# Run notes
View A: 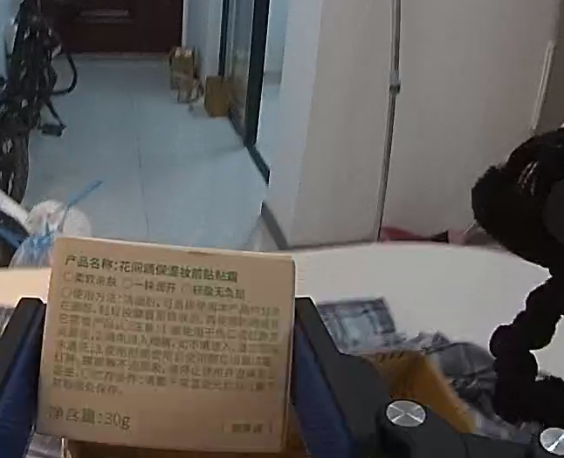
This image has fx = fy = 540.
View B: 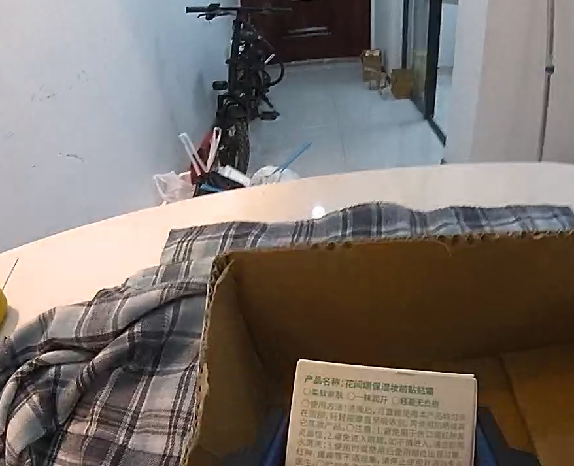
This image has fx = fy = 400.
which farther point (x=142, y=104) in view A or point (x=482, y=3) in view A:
point (x=142, y=104) in view A
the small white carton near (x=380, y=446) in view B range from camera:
0.09 m
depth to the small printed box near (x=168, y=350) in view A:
0.10 m
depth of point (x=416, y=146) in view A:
1.73 m
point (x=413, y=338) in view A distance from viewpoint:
0.45 m
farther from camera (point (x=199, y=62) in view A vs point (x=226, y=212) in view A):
point (x=199, y=62) in view A
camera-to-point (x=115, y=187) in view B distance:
1.25 m
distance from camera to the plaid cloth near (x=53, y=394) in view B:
0.22 m
